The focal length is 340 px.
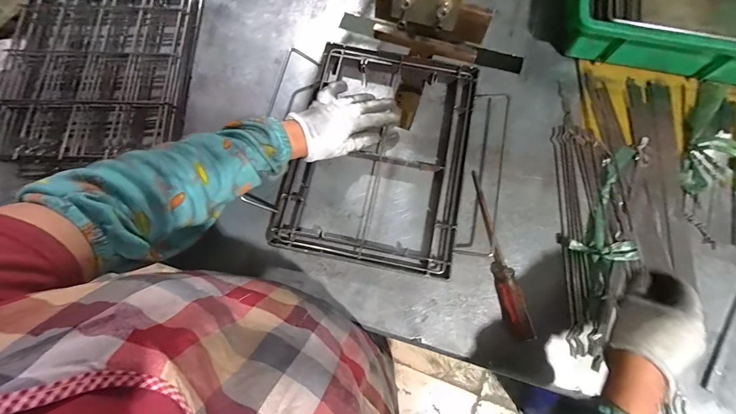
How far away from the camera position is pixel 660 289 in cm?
34.3

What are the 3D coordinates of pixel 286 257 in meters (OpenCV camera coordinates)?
(-0.109, 0.068, 0.454)

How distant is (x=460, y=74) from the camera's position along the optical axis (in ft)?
1.707

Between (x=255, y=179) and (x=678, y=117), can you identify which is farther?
(x=678, y=117)

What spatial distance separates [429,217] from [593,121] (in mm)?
289

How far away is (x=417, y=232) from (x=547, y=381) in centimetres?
24.0

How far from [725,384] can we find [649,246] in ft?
0.581

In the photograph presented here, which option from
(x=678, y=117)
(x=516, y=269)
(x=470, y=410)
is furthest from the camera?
(x=470, y=410)

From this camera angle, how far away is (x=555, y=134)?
50.1 centimetres

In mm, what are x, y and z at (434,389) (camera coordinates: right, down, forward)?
(230, 634, 1178)

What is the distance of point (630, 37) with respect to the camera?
0.473 metres

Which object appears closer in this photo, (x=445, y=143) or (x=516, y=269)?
(x=516, y=269)

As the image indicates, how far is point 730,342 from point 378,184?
0.481 m

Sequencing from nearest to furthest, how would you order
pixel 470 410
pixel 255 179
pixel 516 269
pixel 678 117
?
pixel 255 179, pixel 516 269, pixel 678 117, pixel 470 410

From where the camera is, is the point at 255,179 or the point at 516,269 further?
the point at 516,269

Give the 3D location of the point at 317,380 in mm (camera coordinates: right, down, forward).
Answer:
(-34, 116, 227)

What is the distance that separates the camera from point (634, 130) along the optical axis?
1.637 feet

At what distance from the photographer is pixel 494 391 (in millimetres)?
1168

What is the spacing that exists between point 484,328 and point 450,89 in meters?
0.351

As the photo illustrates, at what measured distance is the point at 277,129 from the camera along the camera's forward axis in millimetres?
407

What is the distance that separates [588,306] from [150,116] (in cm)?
65.6

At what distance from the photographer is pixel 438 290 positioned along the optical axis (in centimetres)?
44.0

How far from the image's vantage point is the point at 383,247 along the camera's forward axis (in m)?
0.457
